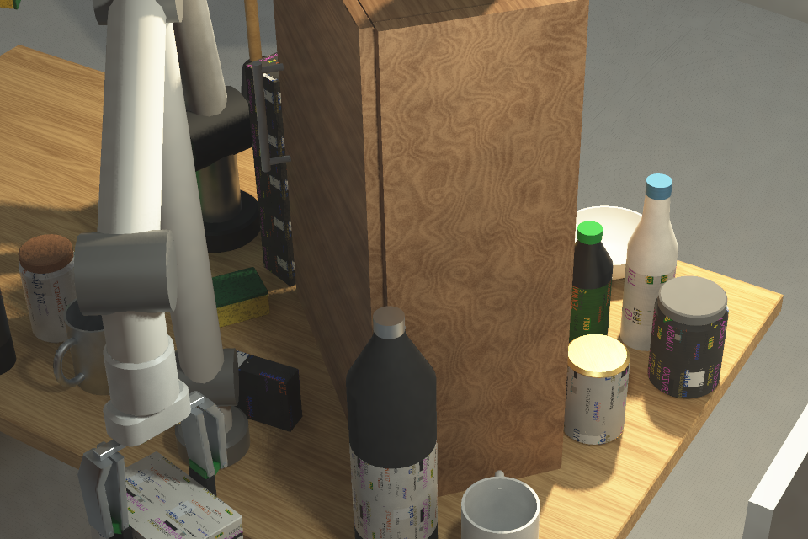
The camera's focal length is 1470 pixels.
The sponge at x=240, y=296 sits 186 centimetres from the camera.
The distance from the camera to the spot at x=593, y=40 is 426 centimetres.
Of the bottle at x=392, y=434 and the spot at x=641, y=289, the one with the larger depth is the spot at x=641, y=289.
Comparing the spot at x=248, y=179 and the mug at x=500, y=509, the more distant object is the spot at x=248, y=179.
From the viewpoint of this photo, the spot at x=577, y=308 is 178 centimetres away.
The z-distance from the camera to the spot at x=464, y=317 is 149 centimetres.
The estimated distance from the sponge at x=240, y=296 to the mug at x=500, y=509 is 49 centimetres.
Measured in 3D, the distance from the bottle at x=392, y=434 to the spot at x=355, y=536 is 18 centimetres.
